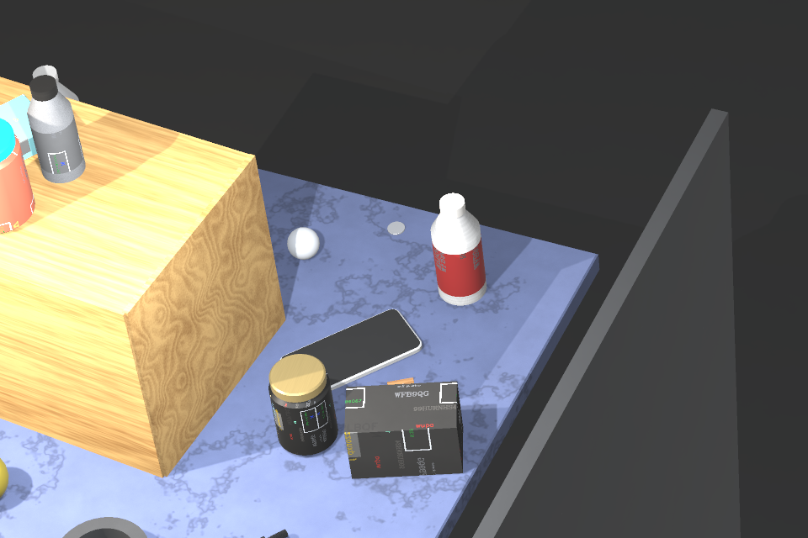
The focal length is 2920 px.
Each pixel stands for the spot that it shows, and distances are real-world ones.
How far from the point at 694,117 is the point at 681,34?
208 mm

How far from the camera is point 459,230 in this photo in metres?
3.437

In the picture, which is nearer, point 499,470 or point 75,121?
point 75,121

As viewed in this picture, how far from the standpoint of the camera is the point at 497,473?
4.241 meters

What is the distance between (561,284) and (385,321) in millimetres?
218

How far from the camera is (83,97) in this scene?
4920 mm

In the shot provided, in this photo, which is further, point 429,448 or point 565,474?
point 429,448

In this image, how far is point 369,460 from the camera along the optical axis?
3.312 metres

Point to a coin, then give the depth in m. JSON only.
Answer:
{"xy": [396, 228], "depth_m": 3.615}

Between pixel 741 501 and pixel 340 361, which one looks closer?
pixel 340 361

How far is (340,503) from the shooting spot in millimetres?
3312

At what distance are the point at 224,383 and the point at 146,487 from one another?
0.161 metres

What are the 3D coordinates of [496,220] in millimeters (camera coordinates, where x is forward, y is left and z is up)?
(4611, -145, 76)

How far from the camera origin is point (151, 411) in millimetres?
3287

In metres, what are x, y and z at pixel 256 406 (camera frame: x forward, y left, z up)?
(3.431, 0.173, -0.162)

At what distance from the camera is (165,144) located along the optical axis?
3.363 metres

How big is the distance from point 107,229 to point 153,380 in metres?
0.177

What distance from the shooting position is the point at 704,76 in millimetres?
4800
